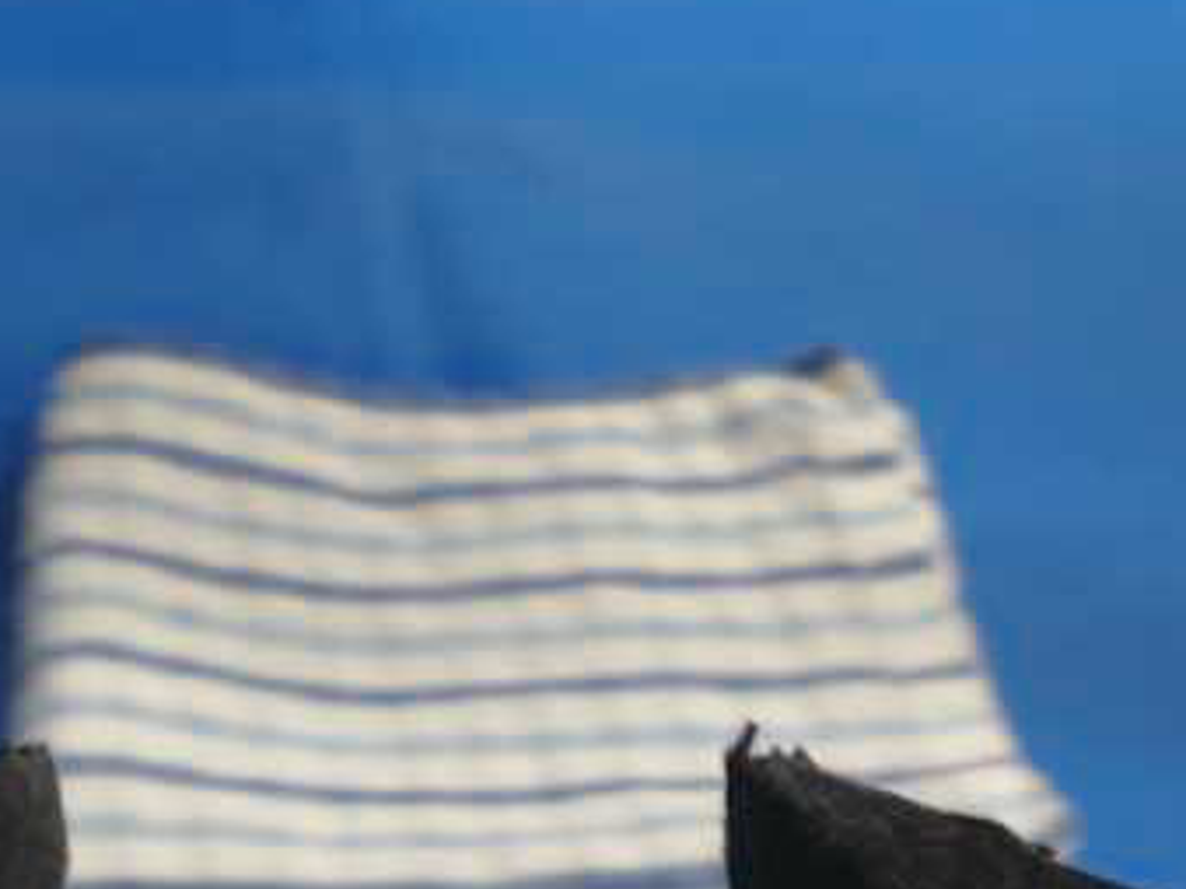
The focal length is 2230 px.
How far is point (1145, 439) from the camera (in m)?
0.478
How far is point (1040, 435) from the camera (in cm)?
47.8
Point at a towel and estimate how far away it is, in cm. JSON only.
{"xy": [505, 638], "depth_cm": 42.2}
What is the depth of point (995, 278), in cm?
51.7
